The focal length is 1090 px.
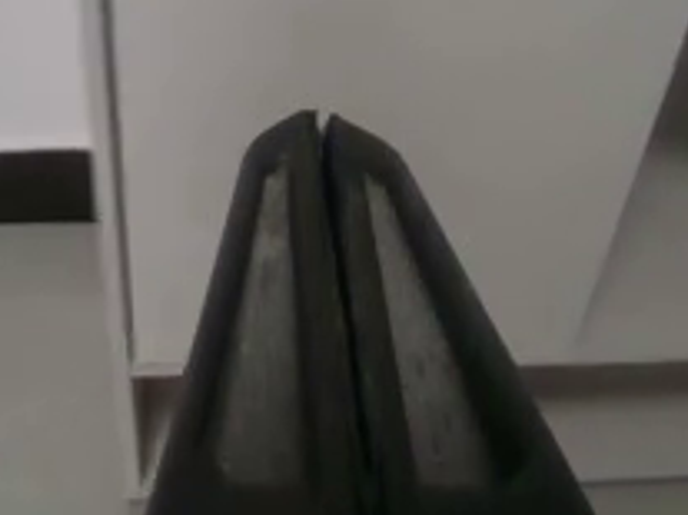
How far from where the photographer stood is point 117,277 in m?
0.53

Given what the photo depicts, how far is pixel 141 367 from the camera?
1.949 feet

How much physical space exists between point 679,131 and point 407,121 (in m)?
0.39

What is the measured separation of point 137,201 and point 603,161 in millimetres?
221

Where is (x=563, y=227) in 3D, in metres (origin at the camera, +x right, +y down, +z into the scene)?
(0.109, -0.016, 0.563)

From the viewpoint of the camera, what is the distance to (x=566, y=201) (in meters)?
0.55

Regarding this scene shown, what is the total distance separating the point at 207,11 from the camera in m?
0.43

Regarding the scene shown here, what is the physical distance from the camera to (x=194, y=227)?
0.52 metres

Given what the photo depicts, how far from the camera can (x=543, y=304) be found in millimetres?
603

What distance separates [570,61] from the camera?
48.5 centimetres

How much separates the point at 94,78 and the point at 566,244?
0.858ft

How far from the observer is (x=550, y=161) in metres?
0.53

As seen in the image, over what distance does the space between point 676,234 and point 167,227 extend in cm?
38.5

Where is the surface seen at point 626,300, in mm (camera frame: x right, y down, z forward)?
(176, 26, 712)

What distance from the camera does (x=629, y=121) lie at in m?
0.52

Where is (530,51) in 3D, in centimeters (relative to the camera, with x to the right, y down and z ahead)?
(7.9, -9.0, 47.8)
